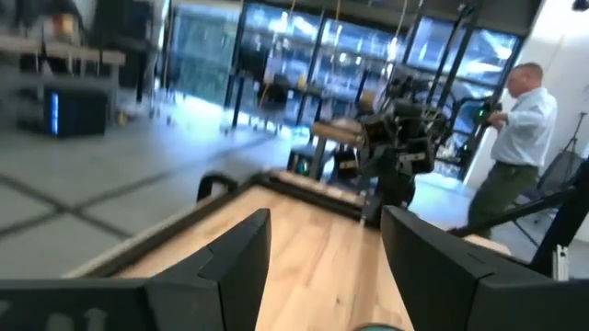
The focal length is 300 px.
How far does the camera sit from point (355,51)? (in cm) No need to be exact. Approx. 402cm
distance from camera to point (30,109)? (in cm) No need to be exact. Approx. 288cm
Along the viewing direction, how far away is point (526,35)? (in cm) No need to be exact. Approx. 368cm
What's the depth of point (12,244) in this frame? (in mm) Approx. 1515mm
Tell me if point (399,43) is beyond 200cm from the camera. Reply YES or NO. YES
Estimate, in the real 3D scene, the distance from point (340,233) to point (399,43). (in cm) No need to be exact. Approx. 392cm
